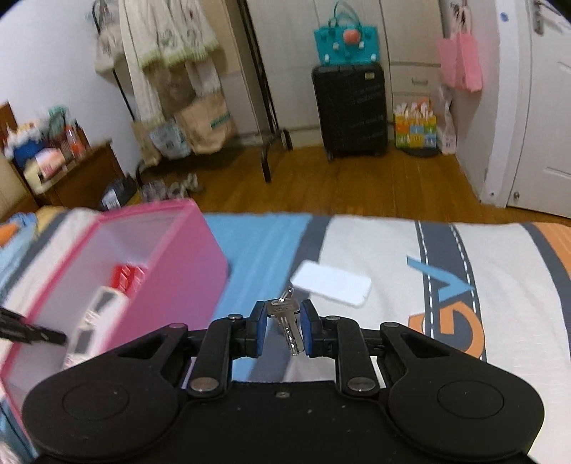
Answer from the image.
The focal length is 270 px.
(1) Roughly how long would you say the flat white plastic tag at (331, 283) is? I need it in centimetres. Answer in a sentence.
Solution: The longest visible dimension of the flat white plastic tag at (331, 283) is 8.7 centimetres.
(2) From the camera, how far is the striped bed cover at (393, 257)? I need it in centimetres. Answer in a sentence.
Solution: Relative to the camera, the striped bed cover at (393, 257) sits at a depth of 28.8 centimetres.
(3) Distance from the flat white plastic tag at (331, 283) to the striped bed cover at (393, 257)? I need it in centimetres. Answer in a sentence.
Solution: From the striped bed cover at (393, 257) to the flat white plastic tag at (331, 283) it is 8.0 centimetres.
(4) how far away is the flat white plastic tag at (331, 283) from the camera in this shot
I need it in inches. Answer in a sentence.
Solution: The flat white plastic tag at (331, 283) is at a depth of 11.1 inches.
